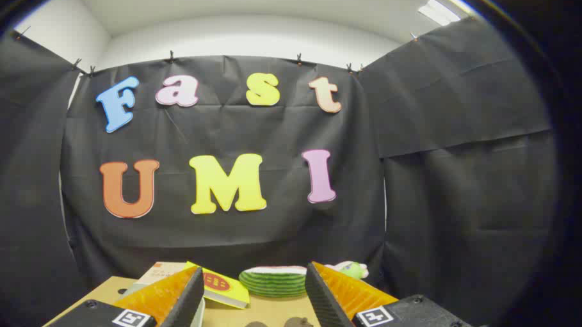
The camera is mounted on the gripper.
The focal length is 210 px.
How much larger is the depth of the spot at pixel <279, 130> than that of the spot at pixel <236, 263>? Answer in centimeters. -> 22.2 centimeters behind.
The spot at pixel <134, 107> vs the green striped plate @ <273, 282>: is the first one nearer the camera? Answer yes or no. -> No.
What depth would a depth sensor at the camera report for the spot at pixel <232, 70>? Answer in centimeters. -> It's roughly 104.4 centimeters from the lens.
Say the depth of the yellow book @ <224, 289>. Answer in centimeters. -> I'd estimate 55.5 centimeters.
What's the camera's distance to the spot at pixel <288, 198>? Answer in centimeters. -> 96.5 centimeters, roughly.
